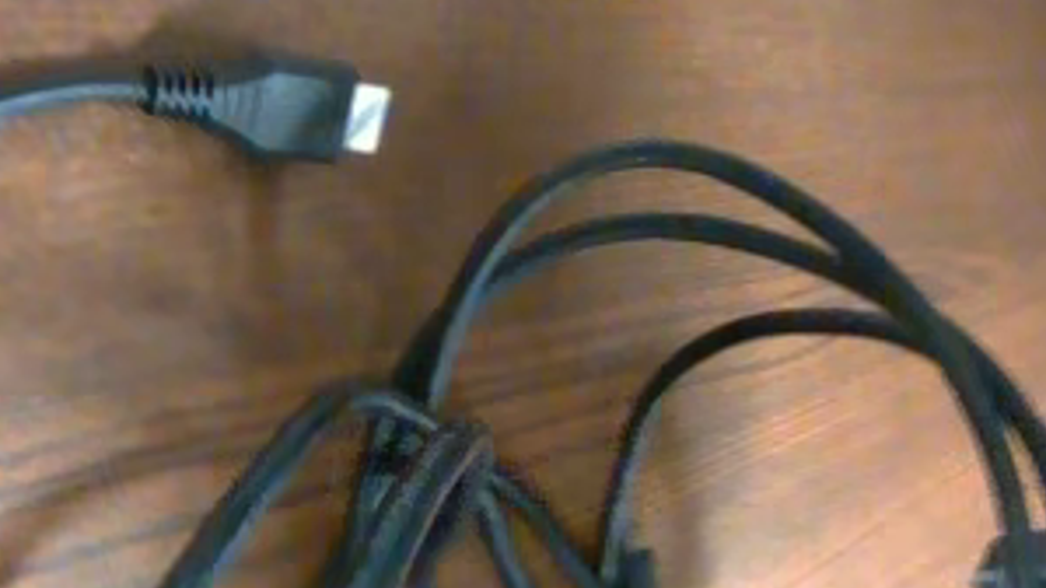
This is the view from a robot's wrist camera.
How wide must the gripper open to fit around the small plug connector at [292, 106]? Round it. around 2 cm
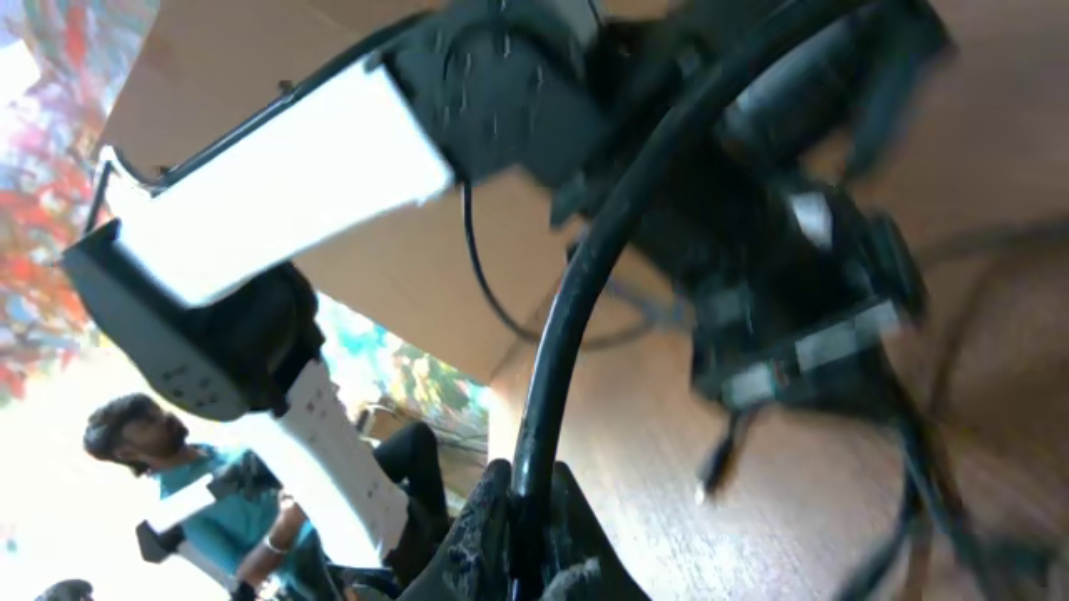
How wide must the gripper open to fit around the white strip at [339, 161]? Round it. around 5 cm
